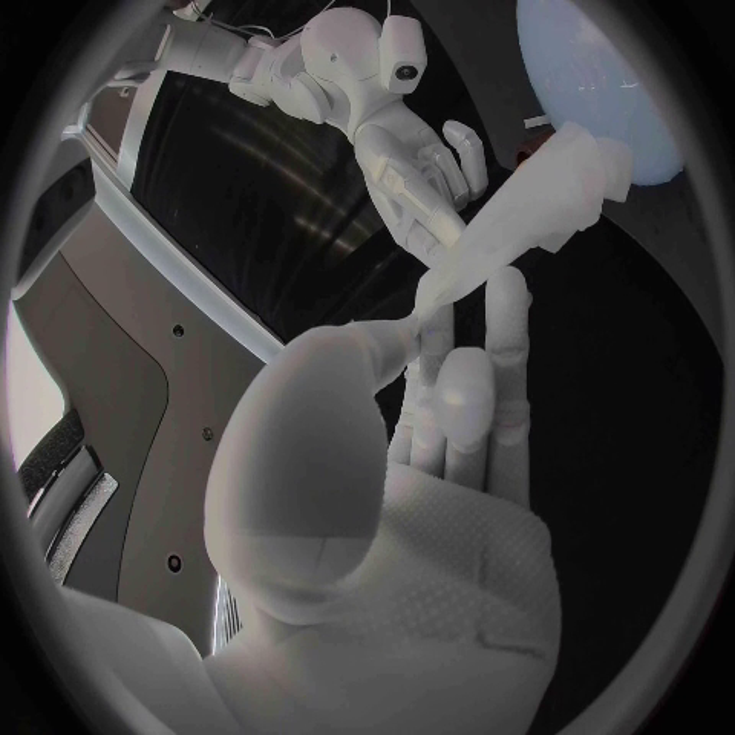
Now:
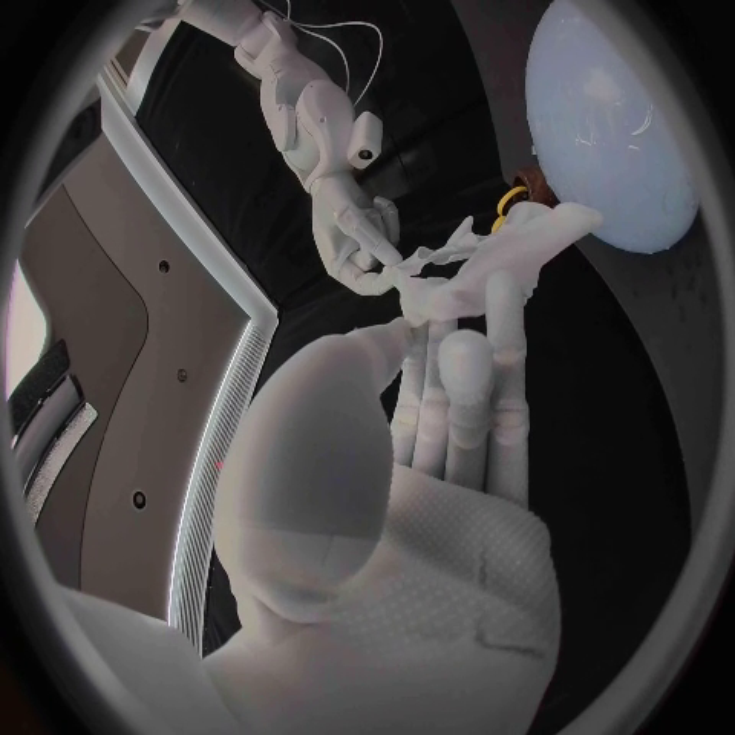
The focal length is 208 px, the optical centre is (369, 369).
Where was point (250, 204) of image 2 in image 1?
[254, 256]
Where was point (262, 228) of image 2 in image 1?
[270, 277]
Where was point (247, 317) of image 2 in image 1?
[265, 365]
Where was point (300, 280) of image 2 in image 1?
[314, 321]
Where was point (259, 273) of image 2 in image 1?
[272, 322]
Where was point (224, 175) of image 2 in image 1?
[225, 233]
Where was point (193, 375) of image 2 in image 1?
[219, 434]
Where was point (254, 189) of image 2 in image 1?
[257, 240]
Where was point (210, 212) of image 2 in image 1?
[216, 271]
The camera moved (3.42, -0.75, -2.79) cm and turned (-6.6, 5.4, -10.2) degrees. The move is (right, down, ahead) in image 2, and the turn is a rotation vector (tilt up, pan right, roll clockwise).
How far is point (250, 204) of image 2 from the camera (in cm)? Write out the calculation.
Match in image 1: (254, 256)
Lens distortion: too large to triangulate
Estimated depth ≈ 100.8 cm
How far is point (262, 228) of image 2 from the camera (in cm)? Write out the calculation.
Match in image 1: (270, 277)
Lens distortion: too large to triangulate
Estimated depth ≈ 112.2 cm
